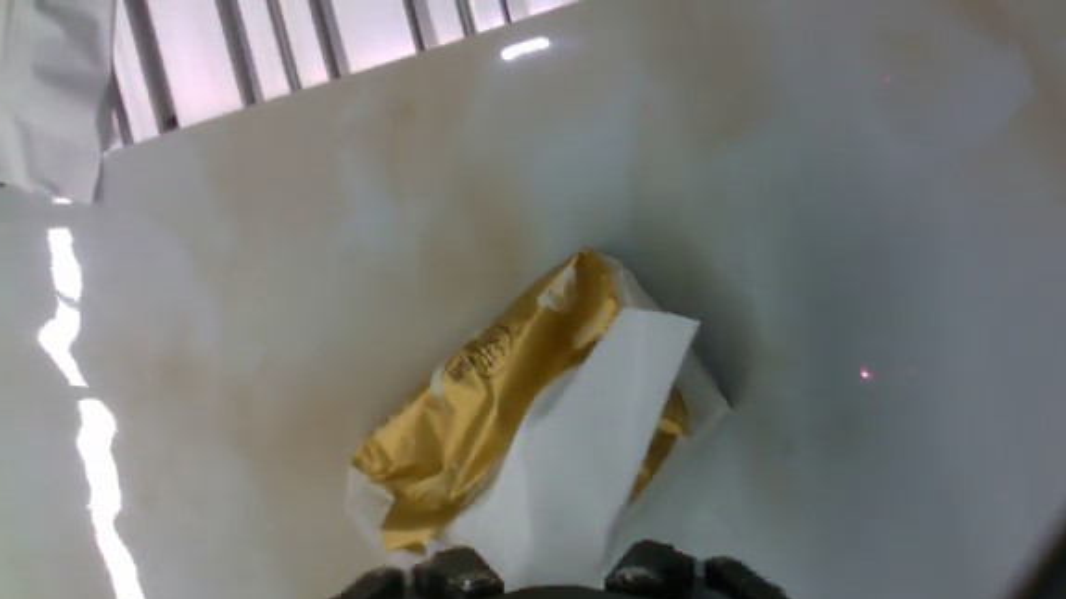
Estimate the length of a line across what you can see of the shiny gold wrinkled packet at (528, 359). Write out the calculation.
Physical size ~ 13.5 cm
Endpoints: (391, 497), (620, 268)
Size in pixels = sqrt((620 - 391)**2 + (497 - 268)**2) = 324 px
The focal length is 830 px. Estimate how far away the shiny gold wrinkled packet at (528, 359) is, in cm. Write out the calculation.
Distance = focal length * physical size / size in pixels = 830 * 13.5 / 324 = 34.6 cm
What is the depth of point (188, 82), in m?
0.366
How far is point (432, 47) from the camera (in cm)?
35.8
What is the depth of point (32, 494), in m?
0.378
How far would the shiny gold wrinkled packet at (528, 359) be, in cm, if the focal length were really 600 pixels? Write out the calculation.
Distance = focal length * physical size / size in pixels = 600 * 13.5 / 324 = 25.0 cm
